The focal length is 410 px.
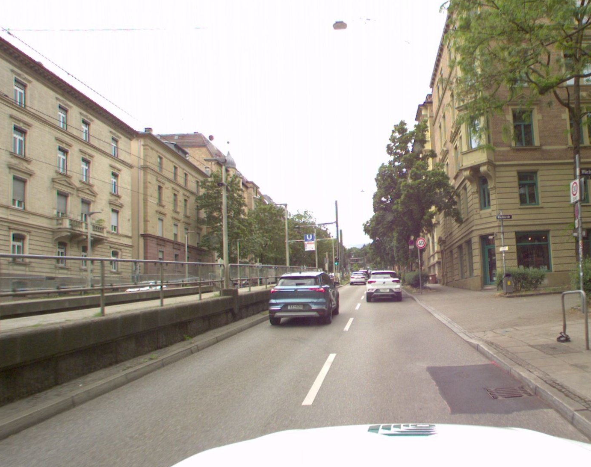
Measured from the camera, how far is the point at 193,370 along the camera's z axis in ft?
22.8

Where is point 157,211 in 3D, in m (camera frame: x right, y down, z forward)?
(-13.52, -2.07, 48.66)

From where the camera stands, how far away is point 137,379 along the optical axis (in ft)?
21.9

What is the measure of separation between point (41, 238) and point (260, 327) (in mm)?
26768

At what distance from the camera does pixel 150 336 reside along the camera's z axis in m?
8.17

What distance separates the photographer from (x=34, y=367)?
5.77 meters

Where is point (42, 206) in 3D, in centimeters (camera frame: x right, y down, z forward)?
(-1664, -166, 3406)

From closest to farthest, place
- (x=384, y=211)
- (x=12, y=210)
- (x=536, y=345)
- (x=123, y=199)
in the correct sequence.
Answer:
1. (x=536, y=345)
2. (x=384, y=211)
3. (x=12, y=210)
4. (x=123, y=199)

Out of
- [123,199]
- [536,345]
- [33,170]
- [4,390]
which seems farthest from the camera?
[123,199]

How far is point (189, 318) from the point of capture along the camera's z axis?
962cm

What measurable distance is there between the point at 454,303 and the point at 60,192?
30.8 m

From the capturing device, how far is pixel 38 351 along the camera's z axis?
5.73 metres

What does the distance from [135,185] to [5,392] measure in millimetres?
44271

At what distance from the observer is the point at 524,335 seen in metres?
7.23

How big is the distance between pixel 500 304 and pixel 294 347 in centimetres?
900

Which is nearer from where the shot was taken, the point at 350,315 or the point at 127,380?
the point at 127,380

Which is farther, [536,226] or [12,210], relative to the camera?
[12,210]

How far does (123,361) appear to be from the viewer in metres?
7.38

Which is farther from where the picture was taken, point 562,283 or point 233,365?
point 562,283

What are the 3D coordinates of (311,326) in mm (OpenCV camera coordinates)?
(546, 2617, 11915)

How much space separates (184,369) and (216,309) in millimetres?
3875

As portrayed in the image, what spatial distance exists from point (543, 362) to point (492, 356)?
110 cm

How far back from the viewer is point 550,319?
29.7 ft
